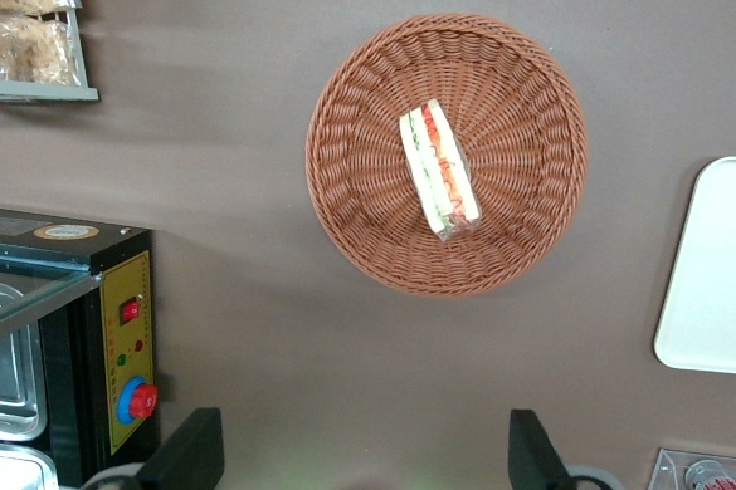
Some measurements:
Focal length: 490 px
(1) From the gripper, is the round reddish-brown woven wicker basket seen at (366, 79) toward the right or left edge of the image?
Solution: left
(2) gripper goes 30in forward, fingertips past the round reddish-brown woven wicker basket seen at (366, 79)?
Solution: yes
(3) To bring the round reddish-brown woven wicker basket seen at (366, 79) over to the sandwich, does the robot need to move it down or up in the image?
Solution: down
